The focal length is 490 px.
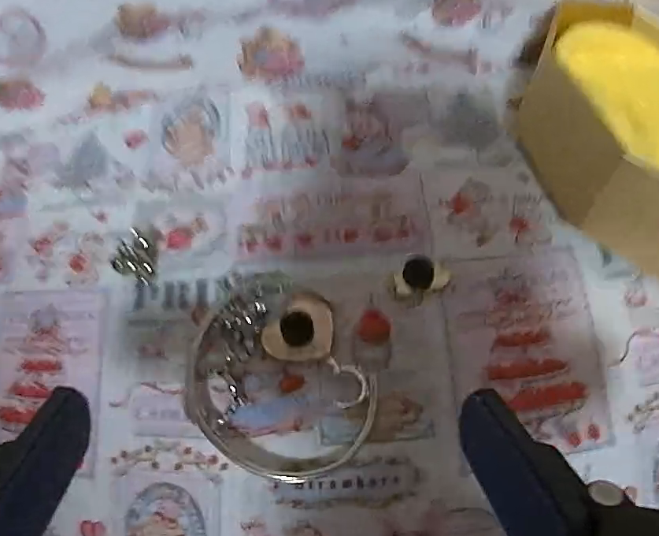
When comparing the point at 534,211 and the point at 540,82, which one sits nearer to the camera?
the point at 540,82

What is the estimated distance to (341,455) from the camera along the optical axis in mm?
139

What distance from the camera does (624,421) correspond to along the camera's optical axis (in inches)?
5.22

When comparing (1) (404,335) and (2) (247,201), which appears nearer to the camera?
(1) (404,335)

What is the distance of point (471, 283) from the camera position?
0.161m

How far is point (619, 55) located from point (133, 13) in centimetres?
20.7

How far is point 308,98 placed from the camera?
0.199 meters

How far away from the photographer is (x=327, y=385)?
0.487 ft

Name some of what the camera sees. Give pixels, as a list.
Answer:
- silver bangle (280, 420)

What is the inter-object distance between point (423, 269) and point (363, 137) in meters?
0.063

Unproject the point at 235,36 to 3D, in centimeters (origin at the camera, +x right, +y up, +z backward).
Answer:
(-3.8, 9.8, -18.4)

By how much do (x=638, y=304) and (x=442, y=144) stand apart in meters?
0.099

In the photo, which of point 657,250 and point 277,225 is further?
point 277,225

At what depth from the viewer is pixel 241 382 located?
15.1 centimetres

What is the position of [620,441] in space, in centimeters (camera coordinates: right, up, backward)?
(9.7, -5.6, -13.0)

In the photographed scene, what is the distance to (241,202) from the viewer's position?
18.2 cm

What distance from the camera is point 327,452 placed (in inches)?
5.47

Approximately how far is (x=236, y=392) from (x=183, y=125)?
121 mm
